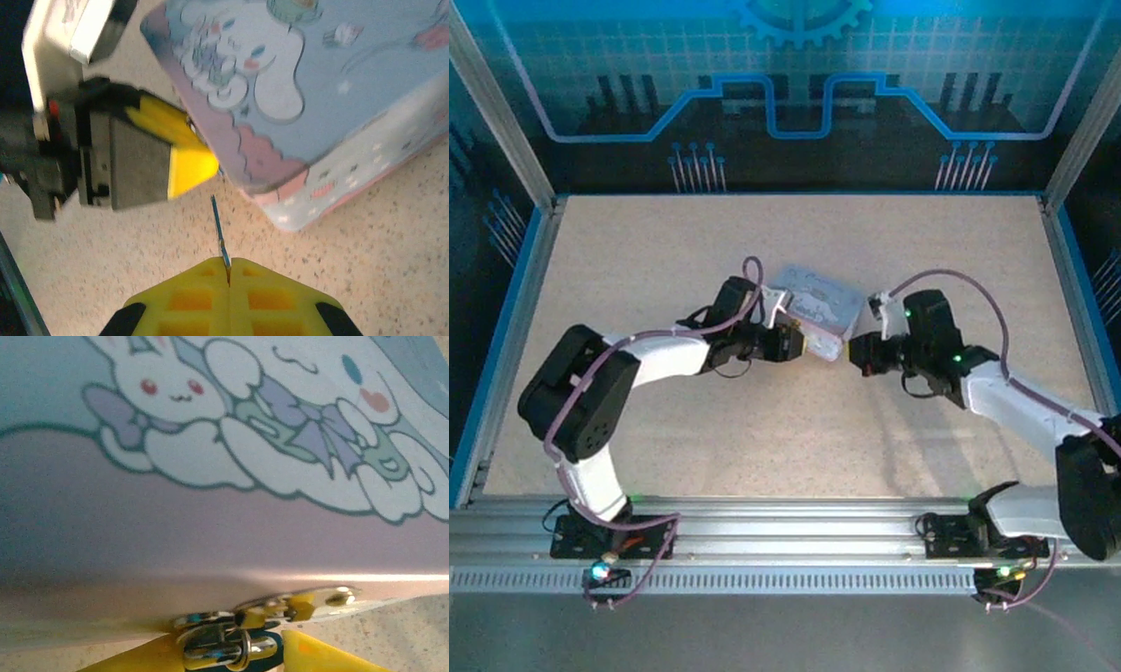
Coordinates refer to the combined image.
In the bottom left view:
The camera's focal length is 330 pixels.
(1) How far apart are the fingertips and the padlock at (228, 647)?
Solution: 2.2 cm
